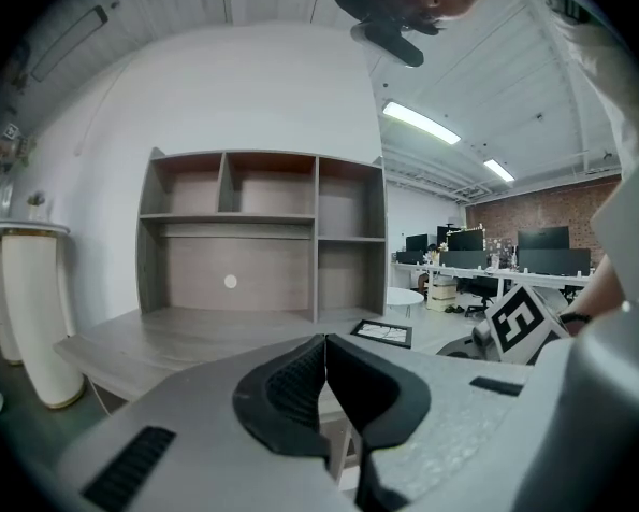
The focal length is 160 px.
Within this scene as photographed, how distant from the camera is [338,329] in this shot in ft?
1.46

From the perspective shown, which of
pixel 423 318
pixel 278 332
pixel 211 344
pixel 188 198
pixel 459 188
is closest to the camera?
pixel 211 344

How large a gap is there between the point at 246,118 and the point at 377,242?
76.3 cm

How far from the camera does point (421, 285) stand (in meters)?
3.16

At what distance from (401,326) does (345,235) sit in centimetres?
39.1

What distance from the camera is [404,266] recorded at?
3202mm

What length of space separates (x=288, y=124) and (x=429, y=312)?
309.1cm

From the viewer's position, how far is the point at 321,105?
0.61m

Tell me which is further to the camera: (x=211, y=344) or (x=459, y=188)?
(x=459, y=188)

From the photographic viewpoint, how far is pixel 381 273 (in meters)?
0.57

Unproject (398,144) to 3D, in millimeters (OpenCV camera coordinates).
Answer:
(1375, -1935, 2311)

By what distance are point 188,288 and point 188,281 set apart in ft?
0.10

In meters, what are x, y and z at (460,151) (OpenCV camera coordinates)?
(2.466, -1.843, 1.987)

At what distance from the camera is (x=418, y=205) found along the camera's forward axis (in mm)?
3755

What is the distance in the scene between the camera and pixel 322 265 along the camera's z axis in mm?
629

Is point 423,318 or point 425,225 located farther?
point 425,225

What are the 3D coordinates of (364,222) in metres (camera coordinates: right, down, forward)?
(0.191, -0.144, 0.663)

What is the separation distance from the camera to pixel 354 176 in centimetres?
62.2

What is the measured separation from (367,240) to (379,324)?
27.3cm

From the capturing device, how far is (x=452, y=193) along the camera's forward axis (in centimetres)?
359.2

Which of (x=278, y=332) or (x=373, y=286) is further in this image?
(x=373, y=286)

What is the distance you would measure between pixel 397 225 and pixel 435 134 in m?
2.36

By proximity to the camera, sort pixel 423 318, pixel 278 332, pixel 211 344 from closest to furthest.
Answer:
1. pixel 211 344
2. pixel 278 332
3. pixel 423 318
